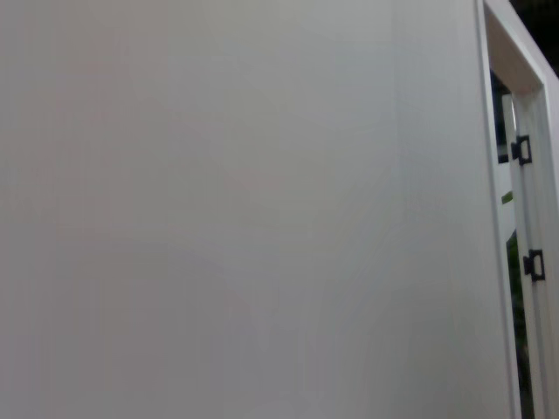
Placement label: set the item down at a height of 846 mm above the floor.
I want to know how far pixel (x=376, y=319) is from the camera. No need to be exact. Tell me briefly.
854 millimeters or so.

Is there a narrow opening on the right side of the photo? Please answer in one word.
Yes

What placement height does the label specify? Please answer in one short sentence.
The label specifies a placement height of 846 mm.

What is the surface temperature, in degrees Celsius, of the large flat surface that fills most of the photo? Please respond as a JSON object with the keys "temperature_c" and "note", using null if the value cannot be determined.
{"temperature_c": null, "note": "The surface temperature cannot be determined from the photo."}

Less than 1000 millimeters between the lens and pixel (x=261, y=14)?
Yes

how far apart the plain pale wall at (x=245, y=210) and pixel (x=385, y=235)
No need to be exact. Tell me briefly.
roughly 367 millimeters

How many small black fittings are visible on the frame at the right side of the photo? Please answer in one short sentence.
There are two small black fittings visible on the frame.

